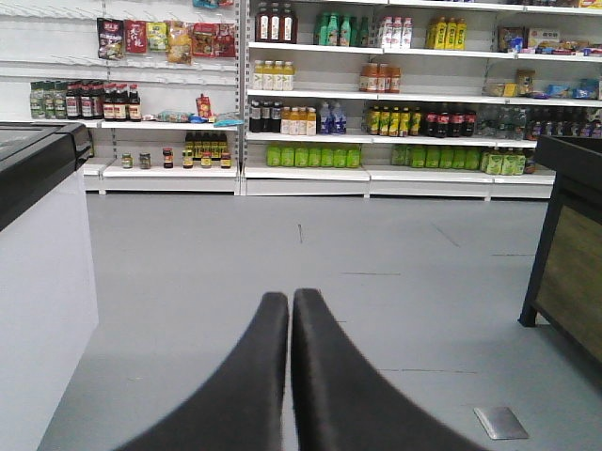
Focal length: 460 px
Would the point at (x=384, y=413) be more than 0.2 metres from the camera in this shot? No.
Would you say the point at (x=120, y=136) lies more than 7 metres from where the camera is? No.
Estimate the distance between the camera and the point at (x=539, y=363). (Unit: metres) It's roughly 1.6 metres from the lens.
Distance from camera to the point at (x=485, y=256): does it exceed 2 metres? Yes.
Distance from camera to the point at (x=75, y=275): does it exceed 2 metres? No.
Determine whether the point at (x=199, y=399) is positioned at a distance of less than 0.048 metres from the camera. No.
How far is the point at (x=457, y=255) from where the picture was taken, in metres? Around 2.5 metres.
